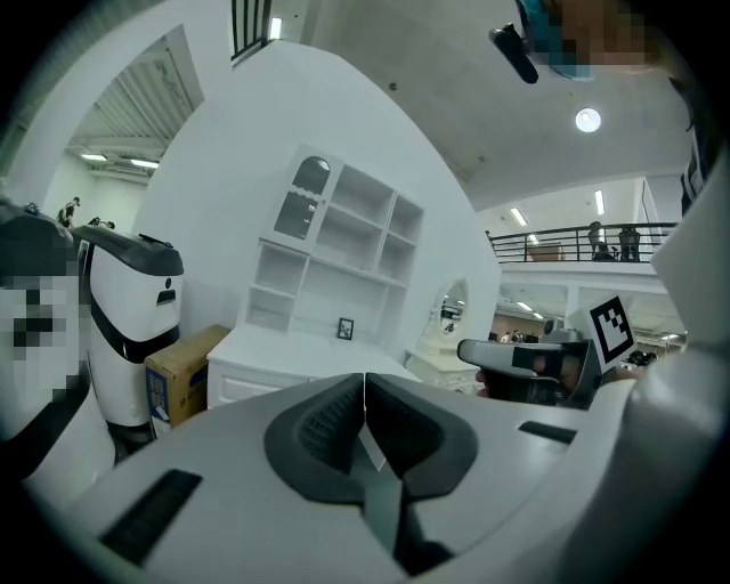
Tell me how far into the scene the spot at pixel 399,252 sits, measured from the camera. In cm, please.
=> 141.4 centimetres
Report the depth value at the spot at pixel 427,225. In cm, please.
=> 160.6 centimetres
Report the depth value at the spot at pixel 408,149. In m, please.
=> 1.480 metres
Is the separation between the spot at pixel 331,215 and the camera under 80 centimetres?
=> No
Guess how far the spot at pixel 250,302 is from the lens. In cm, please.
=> 96.6 centimetres
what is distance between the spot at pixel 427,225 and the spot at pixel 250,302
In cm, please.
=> 166.2 centimetres
